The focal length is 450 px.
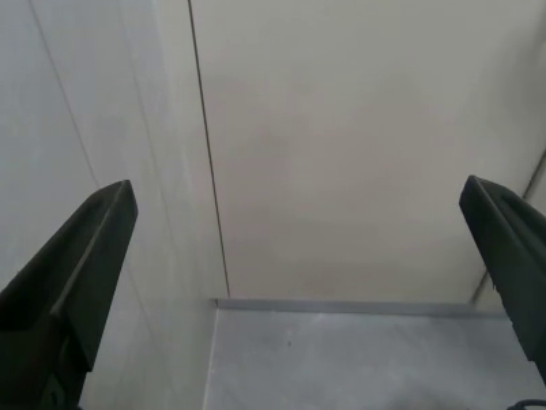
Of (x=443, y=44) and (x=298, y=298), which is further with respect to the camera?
(x=298, y=298)

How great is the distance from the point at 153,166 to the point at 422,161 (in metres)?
0.311

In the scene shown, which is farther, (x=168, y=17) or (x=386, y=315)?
(x=386, y=315)

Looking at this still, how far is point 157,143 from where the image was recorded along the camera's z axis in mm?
433

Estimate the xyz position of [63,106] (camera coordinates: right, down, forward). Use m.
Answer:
(-0.127, -0.059, 0.265)

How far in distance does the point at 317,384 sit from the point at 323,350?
6.3cm

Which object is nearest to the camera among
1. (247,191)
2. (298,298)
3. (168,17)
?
(168,17)

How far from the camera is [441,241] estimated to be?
24.80 inches

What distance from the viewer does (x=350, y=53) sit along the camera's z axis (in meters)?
0.434

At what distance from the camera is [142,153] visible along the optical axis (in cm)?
39.9

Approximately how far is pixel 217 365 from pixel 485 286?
469mm

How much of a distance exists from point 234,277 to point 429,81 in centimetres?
41.0

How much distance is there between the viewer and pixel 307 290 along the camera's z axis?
2.366 ft

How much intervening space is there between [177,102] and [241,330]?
48.6 cm

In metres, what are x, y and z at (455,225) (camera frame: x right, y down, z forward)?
(0.251, 0.028, 0.608)

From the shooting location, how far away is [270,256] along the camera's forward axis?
659mm

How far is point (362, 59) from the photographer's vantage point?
43.9cm

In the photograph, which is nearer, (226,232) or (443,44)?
(443,44)

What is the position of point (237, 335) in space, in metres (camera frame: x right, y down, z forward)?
(-0.066, 0.241, 0.809)

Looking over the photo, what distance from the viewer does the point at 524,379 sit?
0.746 m

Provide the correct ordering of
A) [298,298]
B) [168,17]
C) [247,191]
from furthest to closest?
[298,298] > [247,191] > [168,17]

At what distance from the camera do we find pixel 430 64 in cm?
44.3

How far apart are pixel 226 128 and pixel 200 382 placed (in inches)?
16.77
